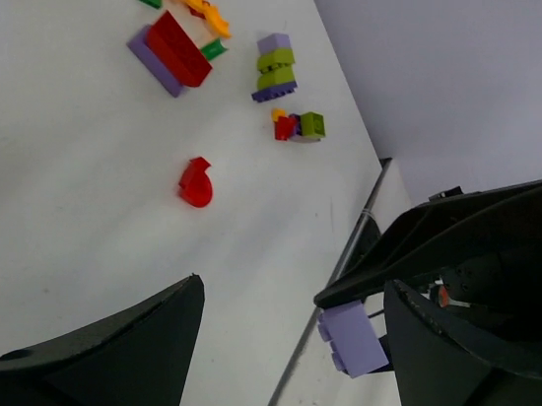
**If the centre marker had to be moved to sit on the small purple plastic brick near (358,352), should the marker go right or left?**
Right

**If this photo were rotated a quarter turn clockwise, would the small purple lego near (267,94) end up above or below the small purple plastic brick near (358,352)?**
Above

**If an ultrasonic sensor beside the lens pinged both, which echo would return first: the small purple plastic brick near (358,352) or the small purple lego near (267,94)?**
The small purple plastic brick

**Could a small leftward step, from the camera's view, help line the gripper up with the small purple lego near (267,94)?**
Yes

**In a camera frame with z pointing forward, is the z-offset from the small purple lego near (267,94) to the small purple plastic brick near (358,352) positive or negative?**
Negative

